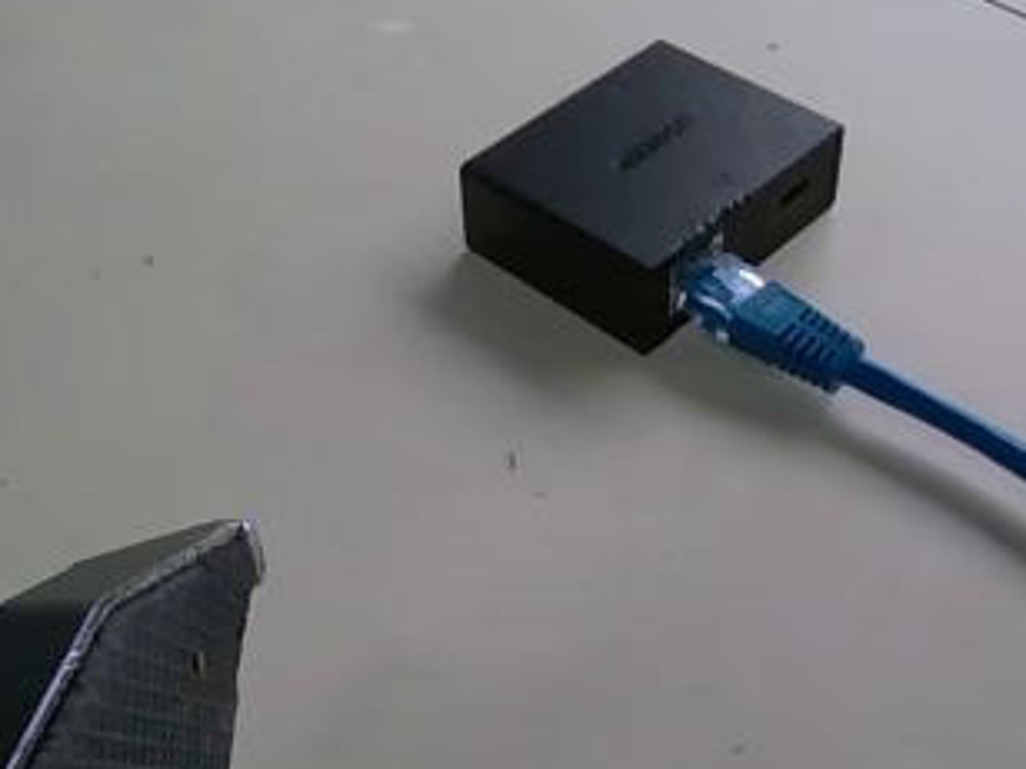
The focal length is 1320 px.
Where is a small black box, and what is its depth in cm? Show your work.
Position in the image: (667, 161)
Endpoints: (528, 282), (764, 93)
Size in pixels = √((764 - 528)² + (282 - 93)²) = 302 px
Actual size ≈ 5.6 cm
Depth = focal length · actual size / size in pixels = 1320 · 5.6 / 302 = 24.5 cm
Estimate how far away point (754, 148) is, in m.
0.228
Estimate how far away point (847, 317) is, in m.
0.226
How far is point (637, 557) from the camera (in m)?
0.192
